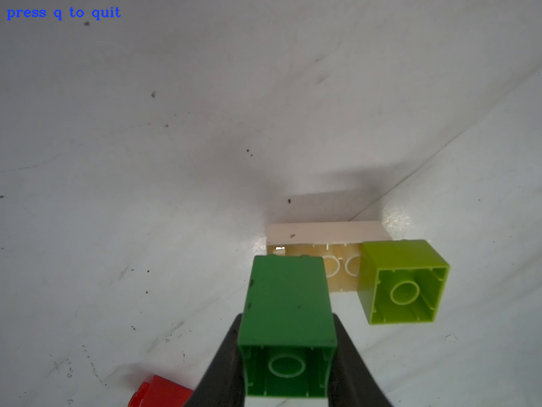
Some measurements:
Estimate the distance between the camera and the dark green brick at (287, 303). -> About 8.7 centimeters.
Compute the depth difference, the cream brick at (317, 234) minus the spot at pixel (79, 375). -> About -7.8 centimeters.
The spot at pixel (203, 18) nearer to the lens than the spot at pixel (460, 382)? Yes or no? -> Yes.
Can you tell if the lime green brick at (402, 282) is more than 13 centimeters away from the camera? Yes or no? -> No.
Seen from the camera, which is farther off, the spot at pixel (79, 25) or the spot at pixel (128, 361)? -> The spot at pixel (128, 361).
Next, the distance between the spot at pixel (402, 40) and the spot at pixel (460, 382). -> About 25.1 centimeters.
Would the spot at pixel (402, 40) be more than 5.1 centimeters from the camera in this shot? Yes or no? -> Yes.
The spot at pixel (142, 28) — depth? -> About 10.0 centimeters.
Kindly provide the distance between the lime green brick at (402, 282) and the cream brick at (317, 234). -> About 4.3 centimeters.
